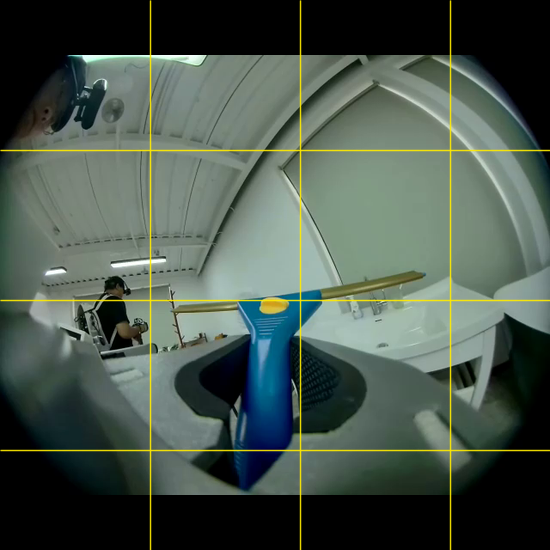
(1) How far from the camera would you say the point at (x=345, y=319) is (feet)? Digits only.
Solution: 2.8
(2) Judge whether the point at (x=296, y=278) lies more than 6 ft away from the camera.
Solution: No
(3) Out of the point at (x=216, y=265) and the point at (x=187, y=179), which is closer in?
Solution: point at (x=187, y=179)
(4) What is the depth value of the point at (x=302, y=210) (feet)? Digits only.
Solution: 3.7
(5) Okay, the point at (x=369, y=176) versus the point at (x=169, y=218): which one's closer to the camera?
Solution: point at (x=369, y=176)
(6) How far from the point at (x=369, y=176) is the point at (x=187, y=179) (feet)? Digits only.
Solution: 6.5
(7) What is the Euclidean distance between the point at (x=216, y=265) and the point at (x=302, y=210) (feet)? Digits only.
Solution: 7.6
